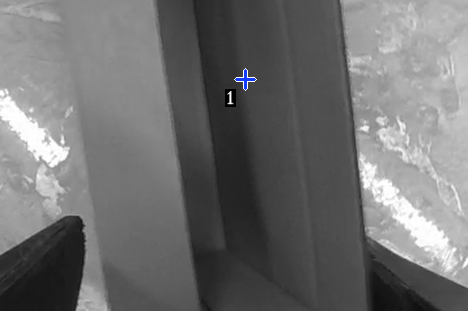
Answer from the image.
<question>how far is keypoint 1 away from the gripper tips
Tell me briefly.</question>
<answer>About 4.5 cm from keypoint 1.</answer>
